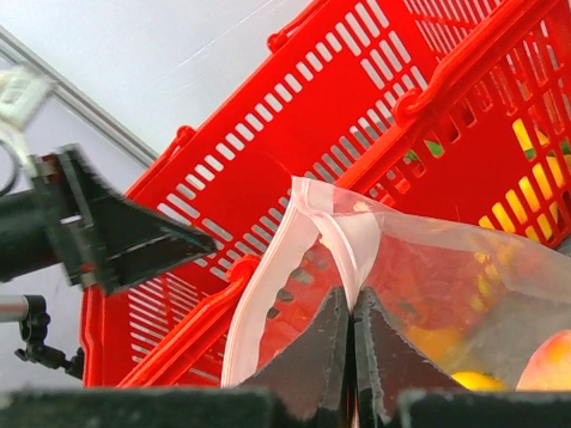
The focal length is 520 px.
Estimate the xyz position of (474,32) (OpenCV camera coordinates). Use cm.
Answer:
(11.5, -11.0, 30.6)

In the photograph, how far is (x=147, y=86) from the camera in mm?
966

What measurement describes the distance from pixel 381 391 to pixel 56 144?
1.022 m

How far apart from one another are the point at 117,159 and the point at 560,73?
2.903ft

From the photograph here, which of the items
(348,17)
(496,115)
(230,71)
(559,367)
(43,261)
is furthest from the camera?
(230,71)

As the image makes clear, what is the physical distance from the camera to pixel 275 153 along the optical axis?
24.30 inches

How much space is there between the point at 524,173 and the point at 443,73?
131 mm

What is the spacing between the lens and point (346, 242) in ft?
0.455

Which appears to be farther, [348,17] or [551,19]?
[348,17]

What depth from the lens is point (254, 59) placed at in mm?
848

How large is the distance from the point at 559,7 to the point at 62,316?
86.5cm

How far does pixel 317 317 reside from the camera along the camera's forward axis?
0.381ft

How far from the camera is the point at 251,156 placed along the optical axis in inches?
24.11

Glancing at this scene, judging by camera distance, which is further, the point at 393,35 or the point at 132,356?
the point at 393,35

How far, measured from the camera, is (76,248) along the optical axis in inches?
14.40

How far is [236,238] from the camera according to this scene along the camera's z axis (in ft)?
2.114

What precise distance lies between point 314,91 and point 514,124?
10.40 inches

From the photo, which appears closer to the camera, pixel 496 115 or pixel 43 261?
pixel 496 115

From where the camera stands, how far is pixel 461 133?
34.4 cm

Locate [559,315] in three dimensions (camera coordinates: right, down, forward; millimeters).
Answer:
(125, 46, 219)

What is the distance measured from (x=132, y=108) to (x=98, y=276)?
720mm

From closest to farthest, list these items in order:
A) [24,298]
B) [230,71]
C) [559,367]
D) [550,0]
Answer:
[559,367]
[550,0]
[24,298]
[230,71]

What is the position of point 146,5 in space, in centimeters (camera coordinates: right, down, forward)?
(-20.6, -31.7, 83.6)
